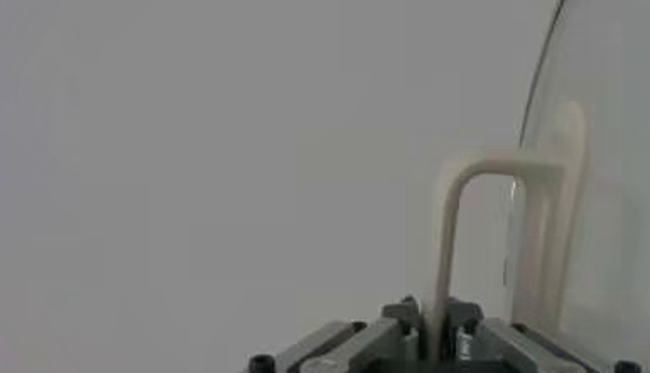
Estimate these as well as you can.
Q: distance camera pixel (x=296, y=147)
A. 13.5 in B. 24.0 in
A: B
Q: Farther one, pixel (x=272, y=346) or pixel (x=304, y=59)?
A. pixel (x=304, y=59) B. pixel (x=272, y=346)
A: B
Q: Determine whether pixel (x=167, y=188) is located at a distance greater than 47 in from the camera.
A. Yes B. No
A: B
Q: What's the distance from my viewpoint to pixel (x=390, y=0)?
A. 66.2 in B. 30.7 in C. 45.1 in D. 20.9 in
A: D
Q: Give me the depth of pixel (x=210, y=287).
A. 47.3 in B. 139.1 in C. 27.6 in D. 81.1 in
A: C
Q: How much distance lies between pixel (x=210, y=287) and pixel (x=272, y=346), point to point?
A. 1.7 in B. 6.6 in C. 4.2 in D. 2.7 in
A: C
